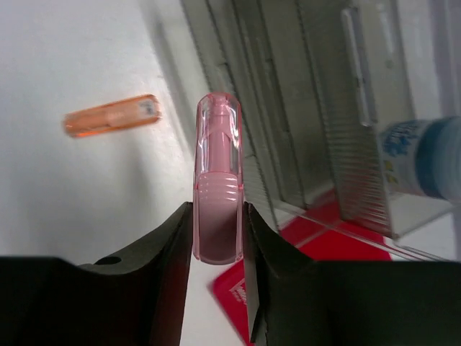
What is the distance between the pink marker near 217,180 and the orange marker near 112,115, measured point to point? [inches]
6.6 inches
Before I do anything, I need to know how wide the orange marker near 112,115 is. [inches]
1.0 inches
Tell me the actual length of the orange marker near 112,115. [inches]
3.4 inches
